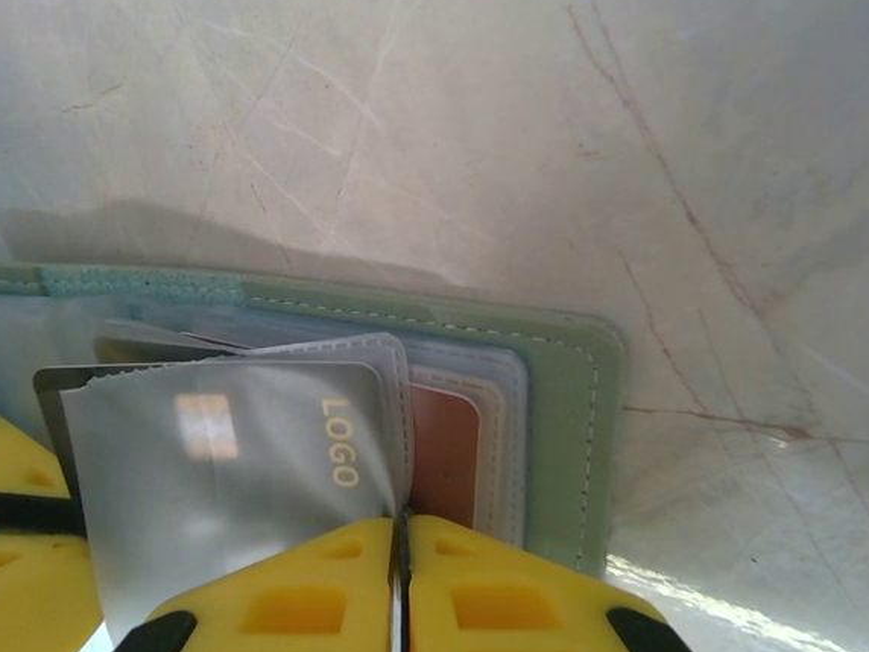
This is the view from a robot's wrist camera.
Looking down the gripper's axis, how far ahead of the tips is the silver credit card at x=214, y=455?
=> approximately 0.6 cm
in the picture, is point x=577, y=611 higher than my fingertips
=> no
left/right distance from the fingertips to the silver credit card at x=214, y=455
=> left by 2.9 cm
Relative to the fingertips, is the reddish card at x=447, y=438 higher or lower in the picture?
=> higher
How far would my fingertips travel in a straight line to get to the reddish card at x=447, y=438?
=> approximately 2.0 cm
